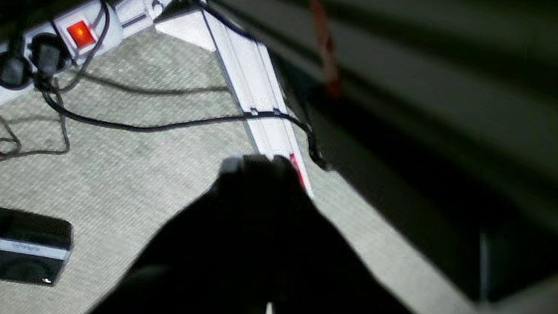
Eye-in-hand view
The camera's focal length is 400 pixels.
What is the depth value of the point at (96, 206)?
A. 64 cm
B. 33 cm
A
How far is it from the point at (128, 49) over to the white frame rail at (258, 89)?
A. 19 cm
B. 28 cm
A
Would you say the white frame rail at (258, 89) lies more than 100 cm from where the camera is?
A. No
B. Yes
A
